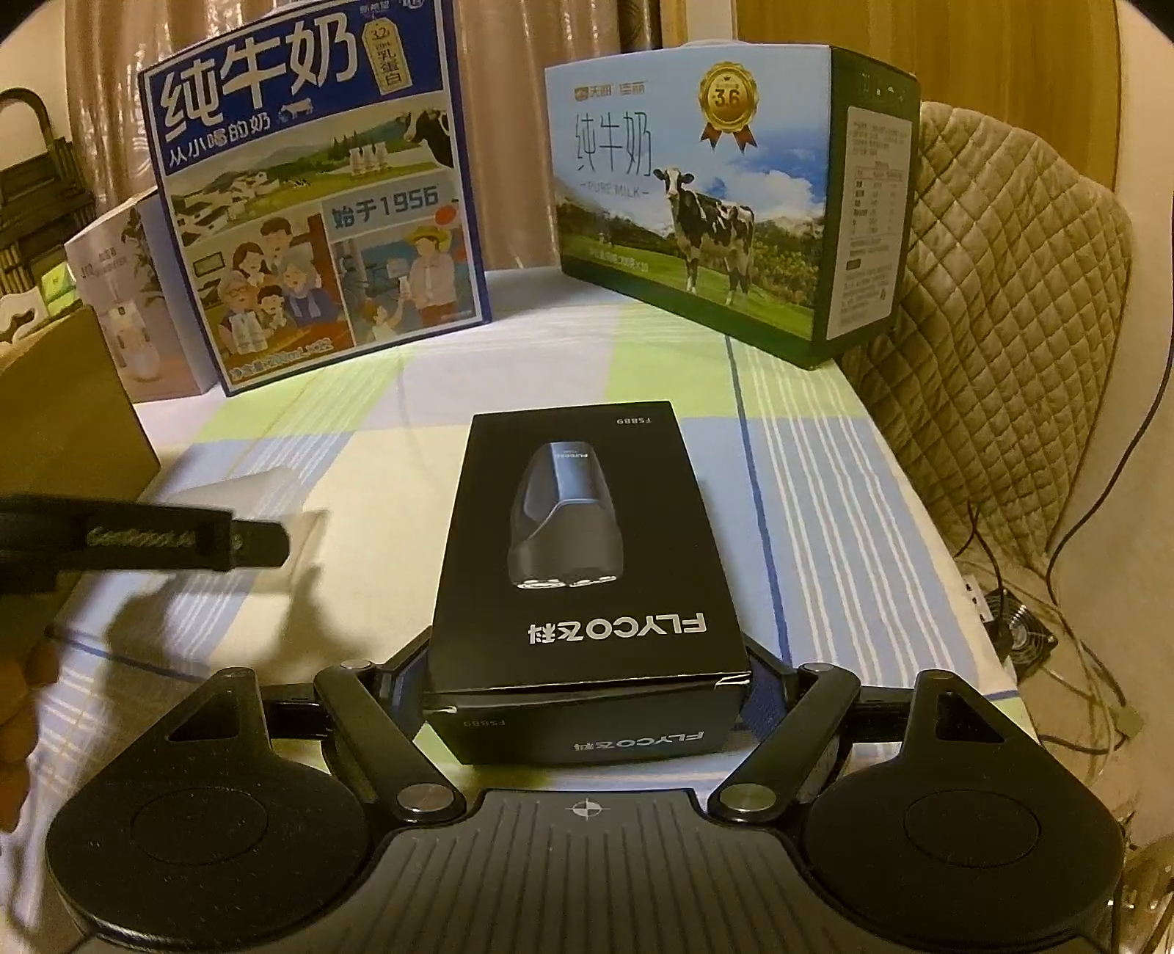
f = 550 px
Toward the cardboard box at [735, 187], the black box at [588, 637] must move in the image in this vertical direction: up.
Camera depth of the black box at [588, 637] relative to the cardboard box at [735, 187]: closer.
